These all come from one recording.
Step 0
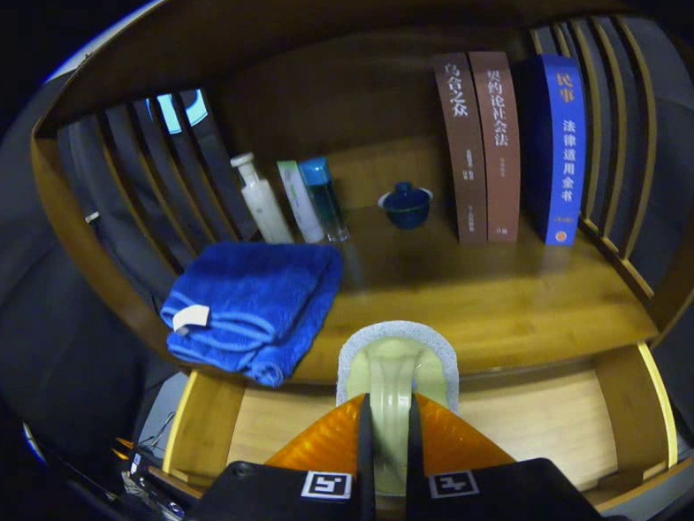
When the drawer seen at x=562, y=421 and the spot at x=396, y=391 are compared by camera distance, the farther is the drawer seen at x=562, y=421.
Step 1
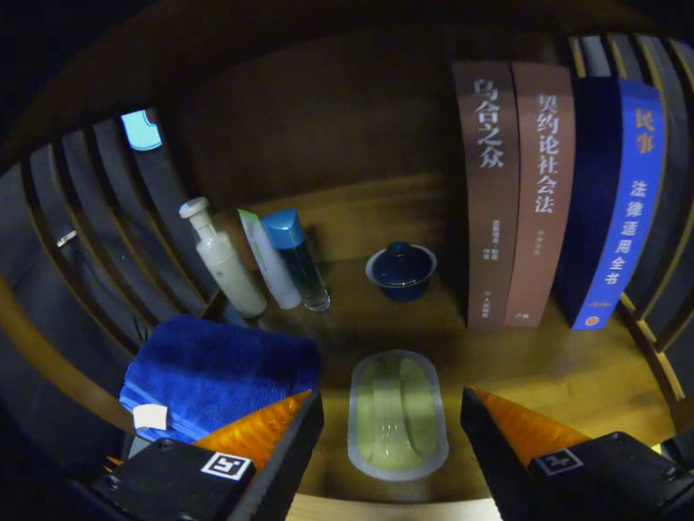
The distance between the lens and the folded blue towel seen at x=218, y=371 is 21 centimetres.
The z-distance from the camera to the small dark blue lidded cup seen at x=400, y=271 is 29 centimetres.
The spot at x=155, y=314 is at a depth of 28 centimetres.
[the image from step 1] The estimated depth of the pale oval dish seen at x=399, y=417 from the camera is 16 centimetres.
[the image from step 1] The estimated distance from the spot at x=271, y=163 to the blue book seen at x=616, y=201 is 36 centimetres.
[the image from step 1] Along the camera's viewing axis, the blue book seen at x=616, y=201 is 13 centimetres out.
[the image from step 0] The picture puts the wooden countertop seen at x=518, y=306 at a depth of 23 centimetres.
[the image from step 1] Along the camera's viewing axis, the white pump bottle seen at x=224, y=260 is 31 centimetres out.
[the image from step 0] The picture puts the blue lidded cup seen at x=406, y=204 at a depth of 37 centimetres.
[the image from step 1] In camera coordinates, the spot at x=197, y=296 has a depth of 37 centimetres.
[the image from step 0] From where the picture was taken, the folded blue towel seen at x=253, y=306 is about 25 centimetres away.
